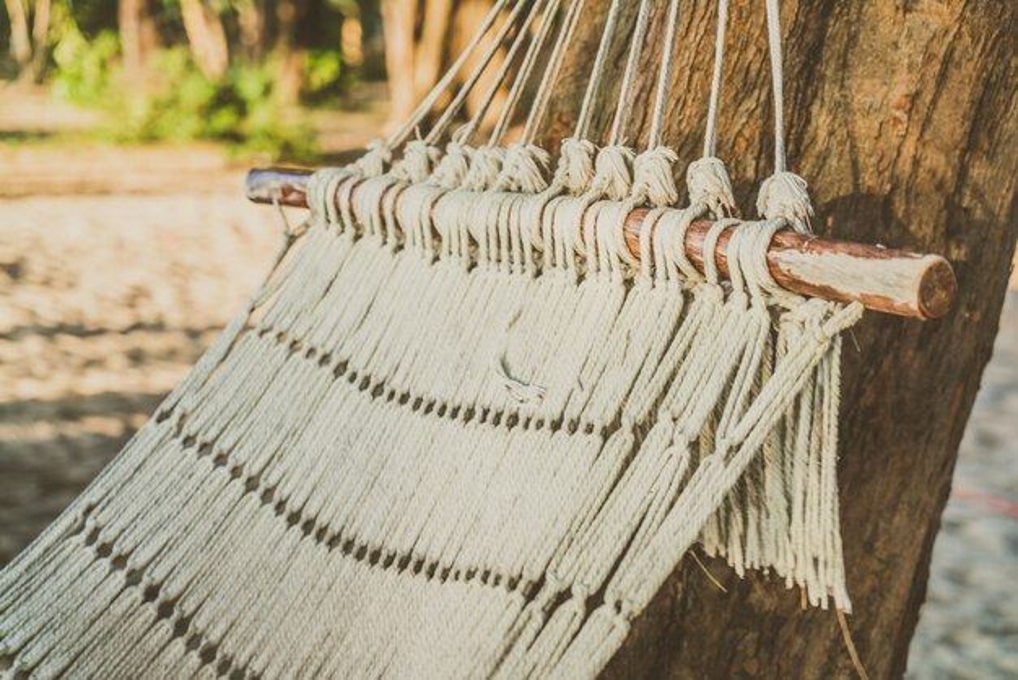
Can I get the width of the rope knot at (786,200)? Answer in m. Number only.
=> 0.04
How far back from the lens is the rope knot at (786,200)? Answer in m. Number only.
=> 1.41
